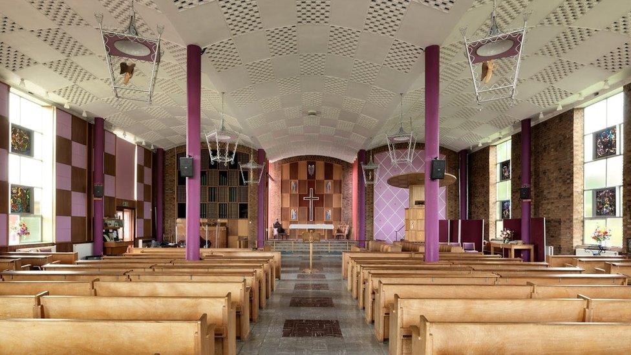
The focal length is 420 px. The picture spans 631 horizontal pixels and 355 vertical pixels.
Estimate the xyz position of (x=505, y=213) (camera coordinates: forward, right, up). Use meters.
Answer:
(14.59, 6.65, -1.26)

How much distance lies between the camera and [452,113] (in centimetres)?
1245

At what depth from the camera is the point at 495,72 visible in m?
8.72

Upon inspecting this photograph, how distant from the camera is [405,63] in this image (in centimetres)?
787

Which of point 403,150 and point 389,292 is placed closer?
point 389,292

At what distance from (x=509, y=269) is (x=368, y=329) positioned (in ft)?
7.20

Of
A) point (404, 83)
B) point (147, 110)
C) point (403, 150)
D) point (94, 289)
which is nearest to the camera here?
point (94, 289)

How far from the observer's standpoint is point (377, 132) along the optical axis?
14.1 metres

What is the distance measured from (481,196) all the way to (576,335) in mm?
14819

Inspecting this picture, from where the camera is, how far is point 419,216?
33.4 ft

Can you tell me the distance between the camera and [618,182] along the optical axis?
9.40 m

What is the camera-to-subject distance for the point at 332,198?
2141cm

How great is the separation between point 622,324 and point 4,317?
3.99 meters

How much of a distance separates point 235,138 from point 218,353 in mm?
13540

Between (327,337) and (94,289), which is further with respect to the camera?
(327,337)

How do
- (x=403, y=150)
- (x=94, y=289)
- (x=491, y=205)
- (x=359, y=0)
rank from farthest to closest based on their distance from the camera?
(x=403, y=150), (x=491, y=205), (x=359, y=0), (x=94, y=289)

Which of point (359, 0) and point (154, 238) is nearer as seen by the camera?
point (359, 0)

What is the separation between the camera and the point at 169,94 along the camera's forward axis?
11.0 m

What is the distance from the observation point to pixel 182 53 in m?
7.75

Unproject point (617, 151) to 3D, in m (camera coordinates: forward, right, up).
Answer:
(9.42, 6.80, 0.58)

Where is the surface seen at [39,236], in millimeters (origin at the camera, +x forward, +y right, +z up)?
(10469, -6907, -1490)

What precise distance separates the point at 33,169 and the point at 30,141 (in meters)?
0.74

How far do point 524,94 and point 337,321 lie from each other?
7838mm
